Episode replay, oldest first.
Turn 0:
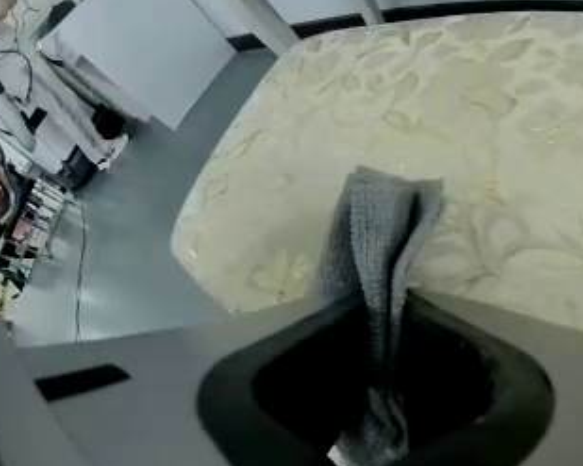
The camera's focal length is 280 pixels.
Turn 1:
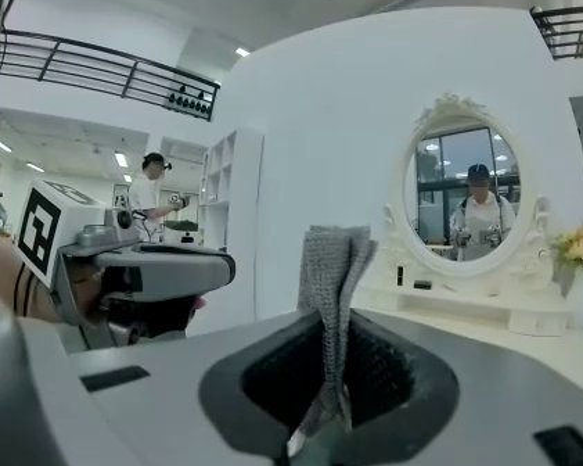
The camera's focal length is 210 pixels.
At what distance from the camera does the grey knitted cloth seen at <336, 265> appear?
~4.1 inches
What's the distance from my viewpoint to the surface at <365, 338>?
~3.3 inches
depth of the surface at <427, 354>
~2.3 inches
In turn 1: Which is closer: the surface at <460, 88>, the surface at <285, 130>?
the surface at <460, 88>
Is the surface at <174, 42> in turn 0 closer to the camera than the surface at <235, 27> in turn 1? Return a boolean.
true
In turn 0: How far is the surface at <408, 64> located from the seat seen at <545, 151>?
~4.2 inches
